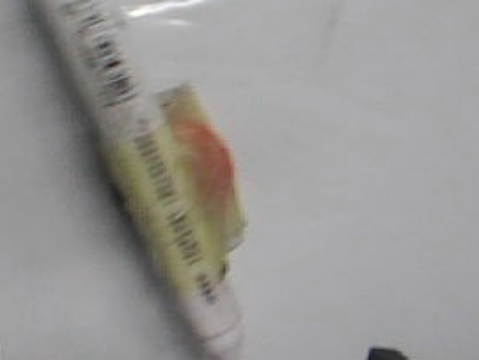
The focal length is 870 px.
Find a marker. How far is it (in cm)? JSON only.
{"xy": [132, 128], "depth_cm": 19.3}
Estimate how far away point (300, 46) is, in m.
0.222
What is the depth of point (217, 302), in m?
0.212
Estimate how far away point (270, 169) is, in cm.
23.1
